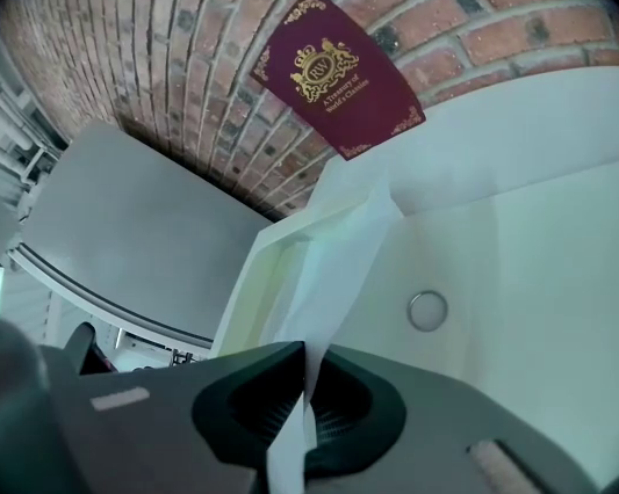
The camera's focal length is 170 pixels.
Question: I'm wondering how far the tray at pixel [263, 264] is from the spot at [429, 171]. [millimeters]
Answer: About 238 millimeters.

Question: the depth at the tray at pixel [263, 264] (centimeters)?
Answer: About 24.7 centimeters.

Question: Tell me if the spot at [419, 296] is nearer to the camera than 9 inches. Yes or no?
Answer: Yes.

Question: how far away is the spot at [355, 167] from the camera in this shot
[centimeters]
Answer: About 27.3 centimeters.

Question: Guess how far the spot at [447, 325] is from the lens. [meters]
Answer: About 0.088 meters.

